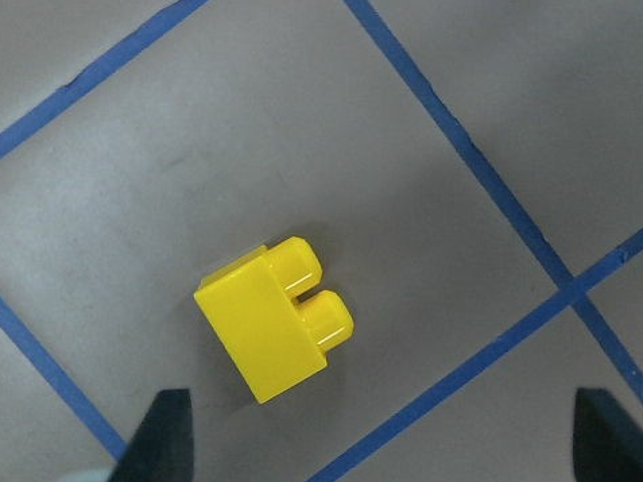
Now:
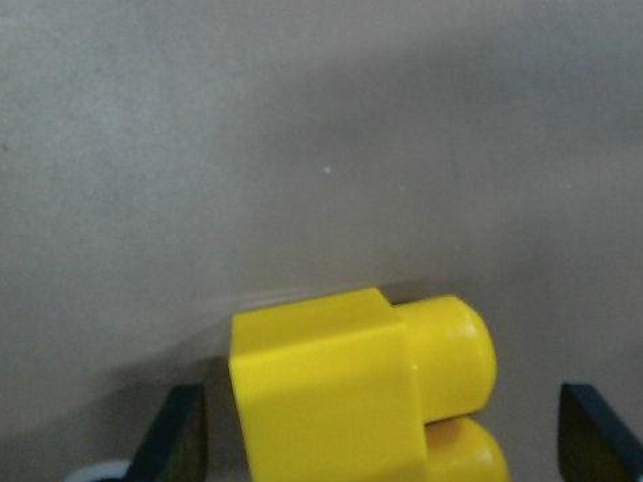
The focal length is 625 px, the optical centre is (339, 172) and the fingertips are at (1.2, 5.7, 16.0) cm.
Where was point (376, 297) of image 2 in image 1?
[263, 248]
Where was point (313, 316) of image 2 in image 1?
[232, 266]
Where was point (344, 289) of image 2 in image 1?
[249, 250]
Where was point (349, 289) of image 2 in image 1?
[251, 249]
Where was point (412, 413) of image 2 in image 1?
[279, 293]
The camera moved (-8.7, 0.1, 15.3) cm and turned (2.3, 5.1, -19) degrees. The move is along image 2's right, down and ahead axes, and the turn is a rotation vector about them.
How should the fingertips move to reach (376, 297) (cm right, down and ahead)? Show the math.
In image 1: (263, 248)
Lens distortion: small
Without the rotation = (263, 248) rotated by (-2.3, -5.1, 19) degrees = (181, 236)
Shift in x = 181 - 376 = -195 px
Pixels from centre = 181 - 339 = -158 px
Depth = (focal length * move right - pixels from centre * move ahead) / shift = (625 * (-8.7) - (-158) * 15.3) / (-195) = (-5437.5 - (-2417.4)) / (-195) = -3020.1 / (-195) = 15.5 cm
Right of the camera = (x - centre x) * depth / focal length = (376 - 339) * 15.5 / 625 = 0.9 cm
Down from the camera = (y - centre y) * depth / focal length = (297 - 172) * 15.5 / 625 = 3.1 cm
From the fingertips = (right, down, depth) - fingertips = (0.9, 3.1, 15.5) - (1.2, 5.7, 16.0) = (-0.3, -2.6, -0.5) cm
Between the fingers? no
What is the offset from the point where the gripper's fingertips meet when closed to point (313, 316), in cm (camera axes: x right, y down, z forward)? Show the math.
In image 1: (232, 266)
Lens distortion: small
Without the rotation = (232, 266) rotated by (-2.3, -5.1, 19) degrees = (144, 243)
Shift in x = 144 - 313 = -169 px
Pixels from centre = 144 - 339 = -195 px
Depth = (focal length * move right - pixels from centre * move ahead) / shift = (625 * (-8.7) - (-195) * 15.3) / (-169) = (-5437.5 - (-2983.5)) / (-169) = -2454 / (-169) = 14.5 cm
Right of the camera = (x - centre x) * depth / focal length = (313 - 339) * 14.5 / 625 = -0.6 cm
Down from the camera = (y - centre y) * depth / focal length = (316 - 172) * 14.5 / 625 = 3.3 cm
From the fingertips = (right, down, depth) - fingertips = (-0.6, 3.3, 14.5) - (1.2, 5.7, 16.0) = (-1.8, -2.4, -1.5) cm
Between the fingers? no
